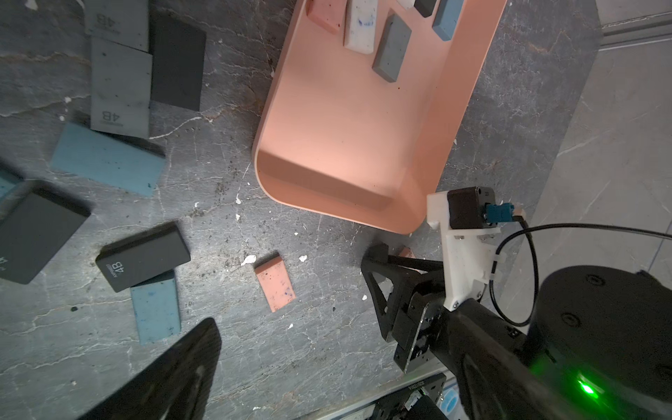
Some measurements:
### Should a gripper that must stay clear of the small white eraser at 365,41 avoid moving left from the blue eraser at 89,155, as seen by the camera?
No.

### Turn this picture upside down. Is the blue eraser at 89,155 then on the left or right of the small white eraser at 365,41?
Right.

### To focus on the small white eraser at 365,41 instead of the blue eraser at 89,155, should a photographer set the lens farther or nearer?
Farther.

